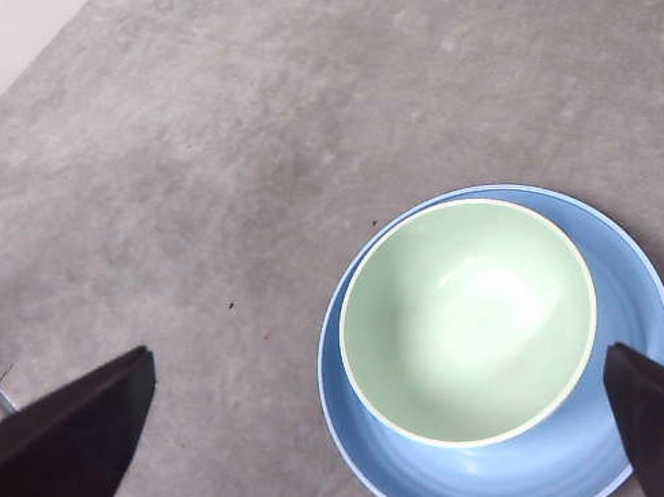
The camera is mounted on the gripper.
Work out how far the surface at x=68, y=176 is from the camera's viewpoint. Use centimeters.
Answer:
Roughly 62.1cm from the viewpoint.
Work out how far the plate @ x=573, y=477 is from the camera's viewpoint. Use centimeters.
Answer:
Roughly 30.8cm from the viewpoint.
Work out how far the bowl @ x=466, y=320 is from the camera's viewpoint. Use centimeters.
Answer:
Roughly 37.1cm from the viewpoint.
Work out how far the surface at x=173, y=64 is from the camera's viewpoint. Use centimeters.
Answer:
Roughly 63.7cm from the viewpoint.
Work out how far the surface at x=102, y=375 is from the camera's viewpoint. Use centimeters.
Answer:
Roughly 11.2cm from the viewpoint.
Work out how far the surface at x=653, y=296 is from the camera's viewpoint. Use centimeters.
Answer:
Roughly 31.2cm from the viewpoint.
